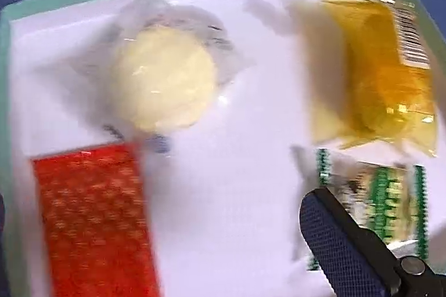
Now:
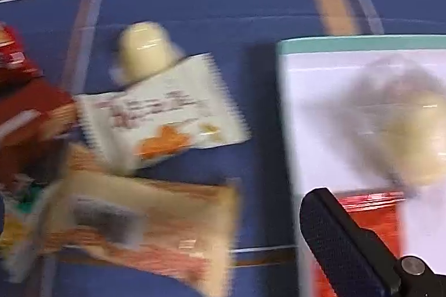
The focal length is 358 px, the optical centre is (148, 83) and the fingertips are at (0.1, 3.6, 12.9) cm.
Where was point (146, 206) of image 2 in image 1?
out of view
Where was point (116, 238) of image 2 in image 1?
out of view
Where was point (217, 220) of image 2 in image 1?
out of view
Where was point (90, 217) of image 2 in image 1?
out of view
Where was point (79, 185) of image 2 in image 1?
out of view
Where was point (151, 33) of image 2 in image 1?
out of view
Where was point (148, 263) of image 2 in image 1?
out of view
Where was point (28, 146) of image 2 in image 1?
out of view
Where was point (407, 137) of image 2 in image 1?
[116, 83]
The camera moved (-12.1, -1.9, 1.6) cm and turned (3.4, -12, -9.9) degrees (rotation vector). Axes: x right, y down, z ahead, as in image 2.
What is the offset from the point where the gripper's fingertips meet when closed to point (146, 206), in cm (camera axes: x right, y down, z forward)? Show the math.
Same point in image 1: out of view, so can't triangulate
Depth ≈ 16.3 cm
Right of the camera ≈ -0.1 cm
Down from the camera ≈ 5.8 cm
Offset = (right, down, depth) - fingertips = (-0.1, 5.8, 16.3) - (0.1, 3.6, 12.9) = (-0.2, 2.2, 3.4) cm
Is that point where the fingertips would close? no
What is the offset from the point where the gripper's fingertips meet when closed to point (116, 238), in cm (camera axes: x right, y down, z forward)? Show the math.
Same point in image 1: out of view, so can't triangulate
Depth ≈ 16.0 cm
Right of the camera ≈ -1.5 cm
Down from the camera ≈ 7.4 cm
Offset = (right, down, depth) - fingertips = (-1.5, 7.4, 16.0) - (0.1, 3.6, 12.9) = (-1.6, 3.8, 3.1) cm
Is that point where the fingertips would close? no
